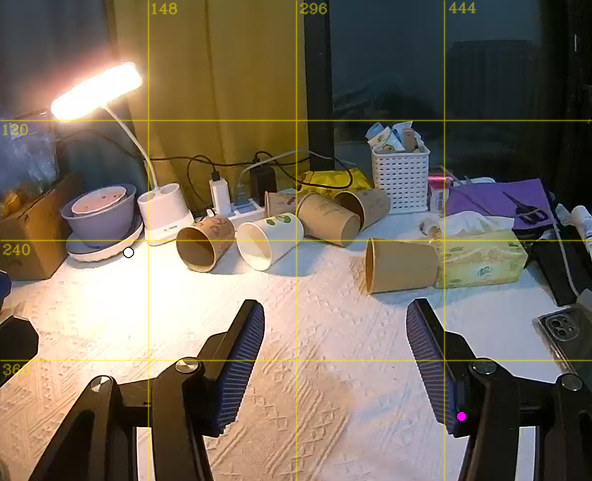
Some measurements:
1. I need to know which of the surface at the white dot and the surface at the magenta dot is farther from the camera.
surface at the white dot
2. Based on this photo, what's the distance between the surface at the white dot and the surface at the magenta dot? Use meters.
0.564
